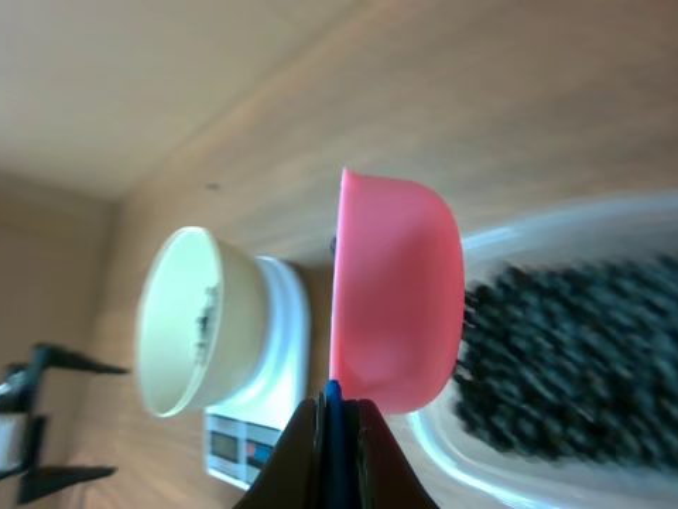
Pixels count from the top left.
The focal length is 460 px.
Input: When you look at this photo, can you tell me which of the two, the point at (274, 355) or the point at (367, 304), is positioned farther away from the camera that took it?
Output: point at (274, 355)
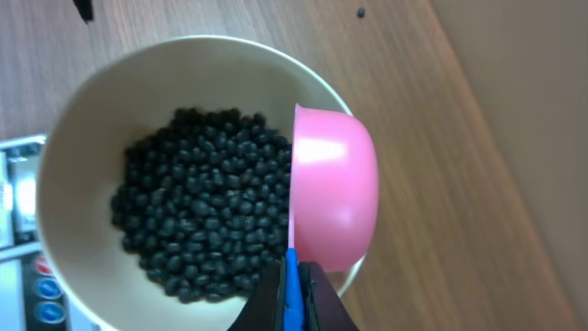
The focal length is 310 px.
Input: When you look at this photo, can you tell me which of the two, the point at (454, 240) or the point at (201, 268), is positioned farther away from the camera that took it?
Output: point at (454, 240)
